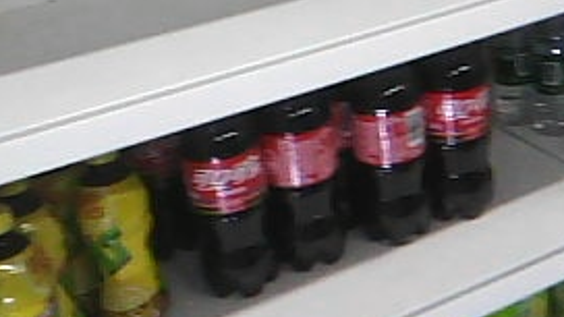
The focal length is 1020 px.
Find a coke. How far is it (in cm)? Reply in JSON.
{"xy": [459, 181], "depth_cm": 111.8}
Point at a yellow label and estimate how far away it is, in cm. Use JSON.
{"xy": [13, 301], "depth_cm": 83.0}
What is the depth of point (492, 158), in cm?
128.2
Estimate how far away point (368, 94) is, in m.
1.039
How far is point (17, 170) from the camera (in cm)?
72.9
